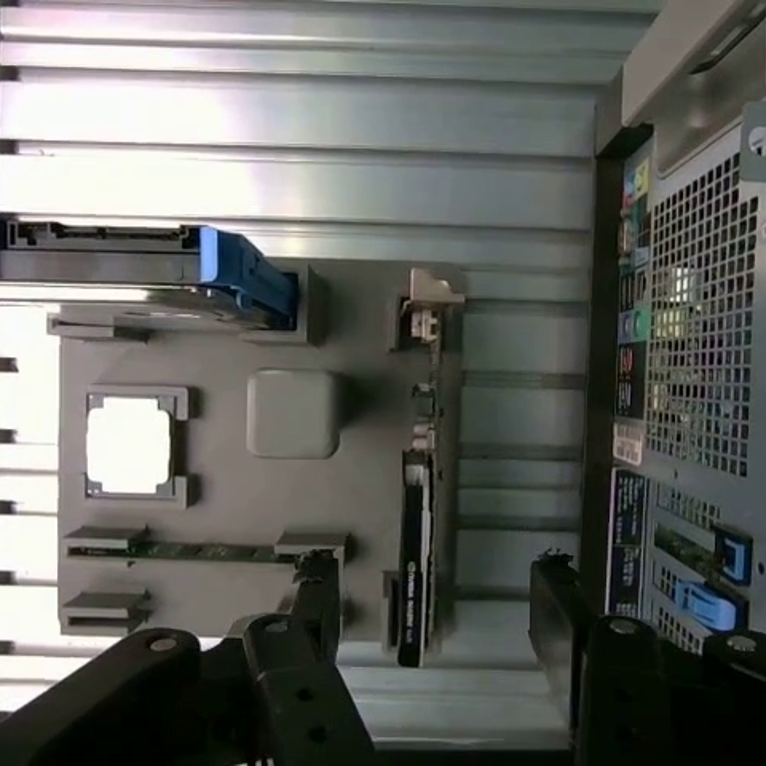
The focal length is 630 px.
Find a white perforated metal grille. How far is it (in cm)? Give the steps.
Pixel: (706, 227)
Edge pixels: (695, 461), (707, 171)
Size in the image = √((707 - 695)² + (461 - 171)²) = 290 px
Real size ≈ 11.1 cm
Distance = focal length · real size / size in the image = 630 · 11.1 / 290 = 24.1 cm
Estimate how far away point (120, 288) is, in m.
0.193
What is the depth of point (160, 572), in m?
0.343
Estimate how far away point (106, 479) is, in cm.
32.7
